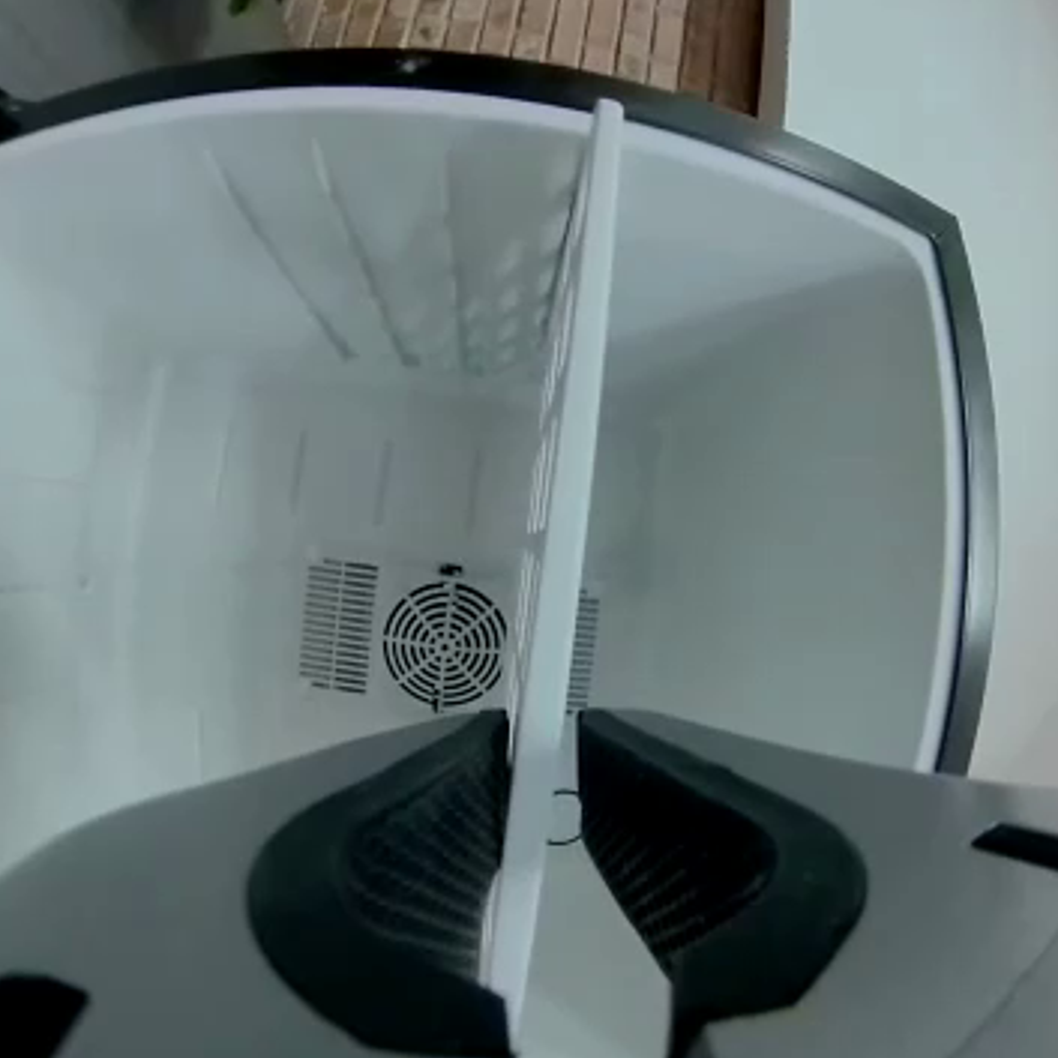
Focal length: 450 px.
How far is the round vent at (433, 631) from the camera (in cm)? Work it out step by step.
Physical size ≈ 8.1 cm
Edge pixels: (401, 599), (490, 688)
Size in the image = √((490 − 401)² + (688 − 599)²) = 126 px
Depth = focal length × physical size ÷ size in the image = 450 × 8.1 ÷ 126 = 28.9 cm
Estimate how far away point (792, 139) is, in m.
0.111
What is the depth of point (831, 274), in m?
0.137
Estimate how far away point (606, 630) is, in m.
0.292
